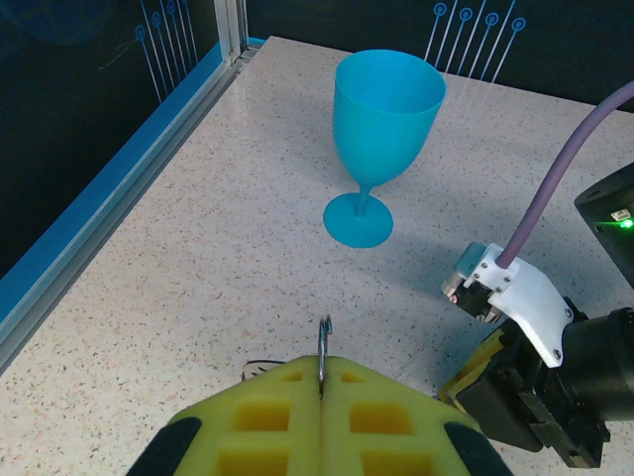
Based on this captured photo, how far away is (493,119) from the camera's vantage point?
0.541 meters

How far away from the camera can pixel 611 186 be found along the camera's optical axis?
185 millimetres

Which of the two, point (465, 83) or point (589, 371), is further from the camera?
point (465, 83)

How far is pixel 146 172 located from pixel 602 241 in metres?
0.443

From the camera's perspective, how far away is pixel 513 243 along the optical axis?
0.220m

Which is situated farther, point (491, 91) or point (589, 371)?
point (491, 91)

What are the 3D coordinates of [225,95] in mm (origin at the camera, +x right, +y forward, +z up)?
(-129, 540, 199)

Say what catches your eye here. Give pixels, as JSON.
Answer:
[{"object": "keyring", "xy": [324, 342]}]

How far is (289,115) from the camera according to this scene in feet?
1.707

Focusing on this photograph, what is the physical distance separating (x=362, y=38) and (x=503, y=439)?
581 millimetres

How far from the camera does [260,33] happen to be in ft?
2.163

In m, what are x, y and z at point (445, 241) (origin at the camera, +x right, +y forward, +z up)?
(0.136, 0.407, -0.004)

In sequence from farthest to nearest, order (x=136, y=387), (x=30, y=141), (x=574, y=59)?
(x=574, y=59), (x=30, y=141), (x=136, y=387)

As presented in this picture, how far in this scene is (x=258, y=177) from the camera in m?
0.448

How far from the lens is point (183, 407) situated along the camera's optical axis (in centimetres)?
29.6

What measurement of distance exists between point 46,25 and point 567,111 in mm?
651

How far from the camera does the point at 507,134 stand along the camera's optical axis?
1.714 feet

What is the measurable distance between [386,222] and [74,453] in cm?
33.3
